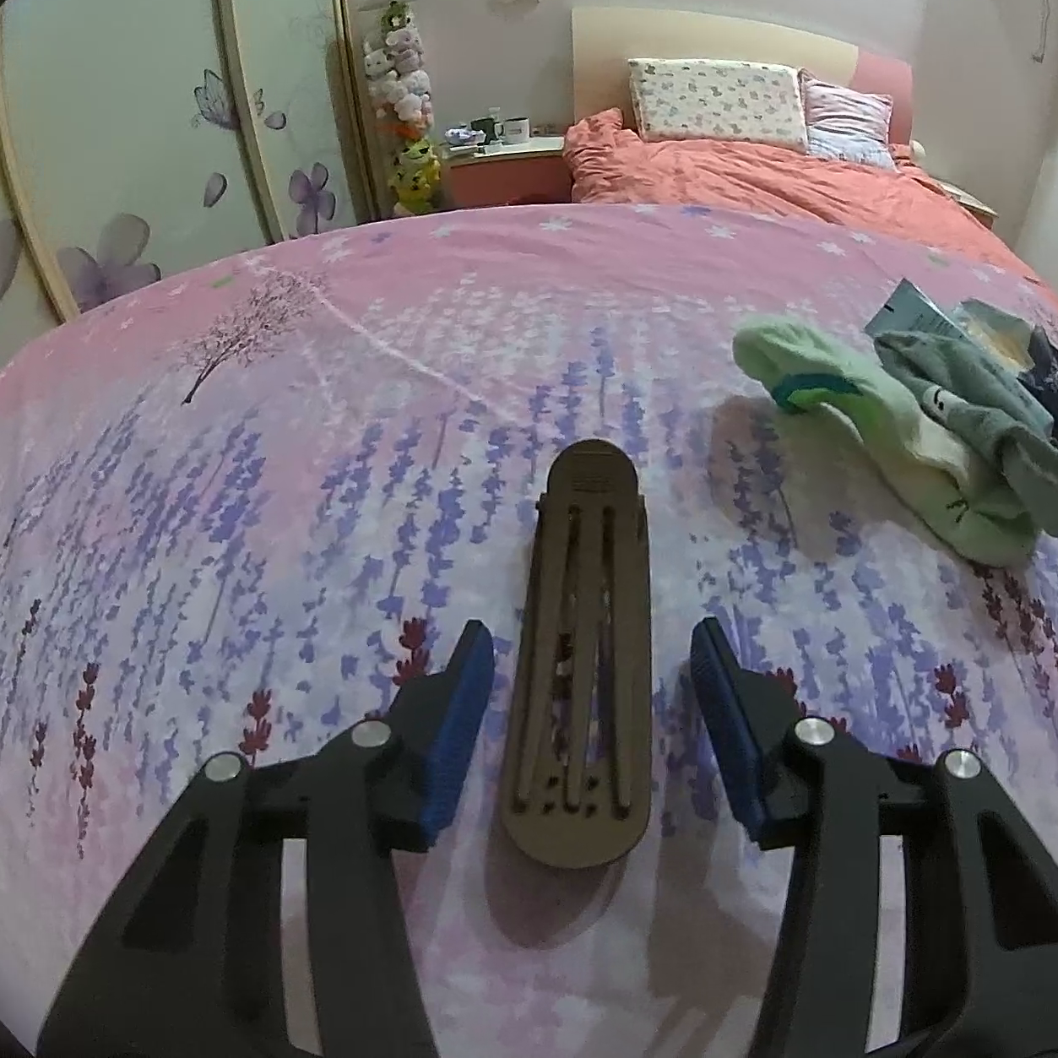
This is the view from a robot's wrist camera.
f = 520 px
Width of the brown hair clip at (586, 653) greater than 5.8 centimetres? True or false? False
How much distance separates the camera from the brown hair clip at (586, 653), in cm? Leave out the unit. 12
